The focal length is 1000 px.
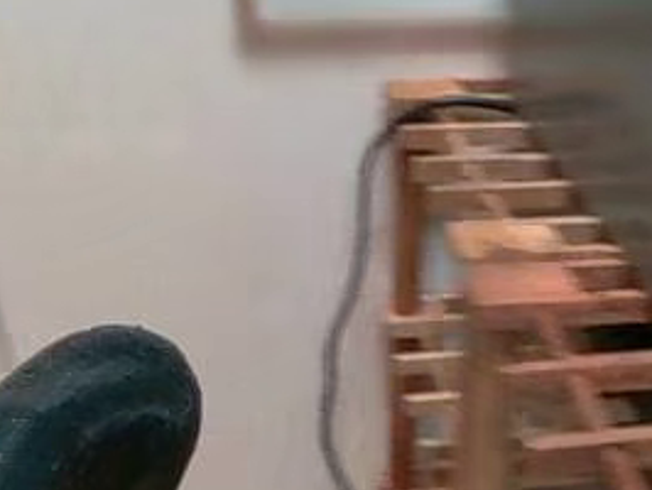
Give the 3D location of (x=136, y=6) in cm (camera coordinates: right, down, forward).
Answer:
(-11.7, -14.8, 63.9)

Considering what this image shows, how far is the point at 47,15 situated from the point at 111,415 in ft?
1.967

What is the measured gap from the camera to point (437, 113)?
25.21 inches

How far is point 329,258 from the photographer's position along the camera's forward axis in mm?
738

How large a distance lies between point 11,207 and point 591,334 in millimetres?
435

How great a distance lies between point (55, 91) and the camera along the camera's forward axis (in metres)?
0.663

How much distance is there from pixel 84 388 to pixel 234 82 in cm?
59.7

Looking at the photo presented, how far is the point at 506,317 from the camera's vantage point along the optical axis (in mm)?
432

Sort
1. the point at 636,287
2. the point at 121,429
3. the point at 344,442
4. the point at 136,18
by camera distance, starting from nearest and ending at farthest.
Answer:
the point at 121,429 → the point at 636,287 → the point at 136,18 → the point at 344,442

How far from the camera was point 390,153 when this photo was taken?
698mm

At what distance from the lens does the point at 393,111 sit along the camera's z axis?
0.657 meters

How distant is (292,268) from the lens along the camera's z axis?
2.430 feet

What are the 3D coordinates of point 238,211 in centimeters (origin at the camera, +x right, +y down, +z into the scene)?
(-6.0, -2.3, 71.4)

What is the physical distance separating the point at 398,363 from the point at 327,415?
0.131m

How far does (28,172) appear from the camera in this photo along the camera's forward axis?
2.265 ft

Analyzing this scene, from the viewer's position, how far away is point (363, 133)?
691mm

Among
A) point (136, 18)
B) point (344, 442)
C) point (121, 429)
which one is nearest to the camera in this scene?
point (121, 429)

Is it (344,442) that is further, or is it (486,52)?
(344,442)

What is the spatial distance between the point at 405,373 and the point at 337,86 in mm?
210

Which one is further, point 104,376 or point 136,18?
point 136,18

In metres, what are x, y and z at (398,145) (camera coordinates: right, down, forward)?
(0.047, -0.063, 0.640)

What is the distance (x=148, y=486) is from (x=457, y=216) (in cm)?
44.4
